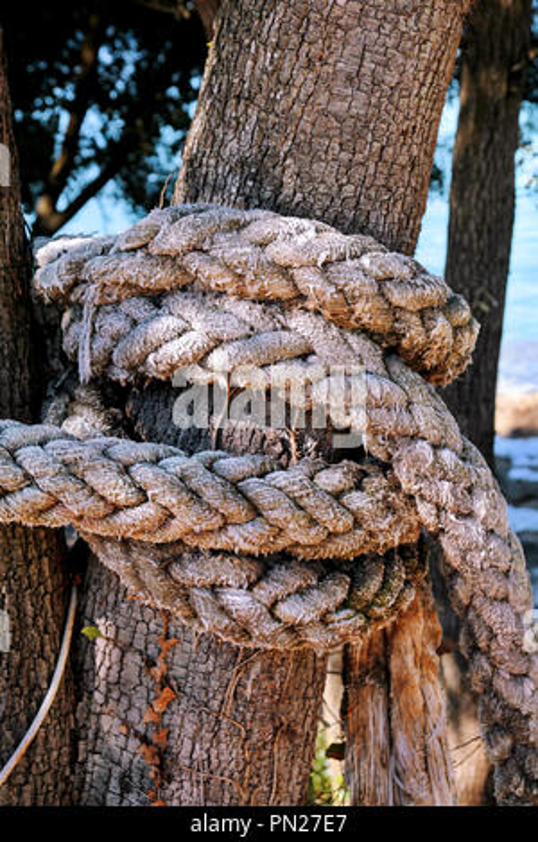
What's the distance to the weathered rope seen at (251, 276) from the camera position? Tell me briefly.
Along the camera's viewing axis, the weathered rope seen at (251, 276) is 99.6 cm out.

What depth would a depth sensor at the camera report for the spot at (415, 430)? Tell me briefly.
Along the camera's viewing axis, the spot at (415, 430) is 99.8 cm out.

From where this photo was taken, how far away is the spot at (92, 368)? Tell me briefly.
The range from the camera to the spot at (92, 368) is 105.6 cm.

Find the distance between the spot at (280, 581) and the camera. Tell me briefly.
The depth of the spot at (280, 581) is 98.7 cm.

